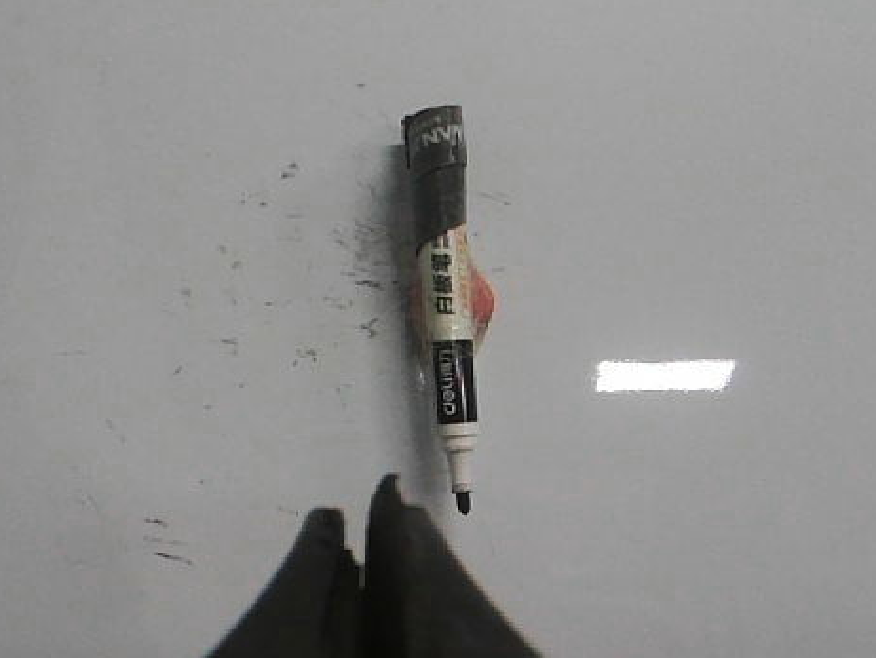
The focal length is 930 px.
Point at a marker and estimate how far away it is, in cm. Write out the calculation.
Pixel: (436, 151)
Endpoints: (424, 313), (471, 308)
Size in pixels = √((471 − 424)² + (313 − 308)²) = 47 px
Actual size ≈ 1.6 cm
Distance from the camera = focal length × actual size ÷ size in pixels = 930 × 1.6 ÷ 47 = 31.7 cm
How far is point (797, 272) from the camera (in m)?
0.34
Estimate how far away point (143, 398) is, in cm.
33.1
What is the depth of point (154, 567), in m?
0.33
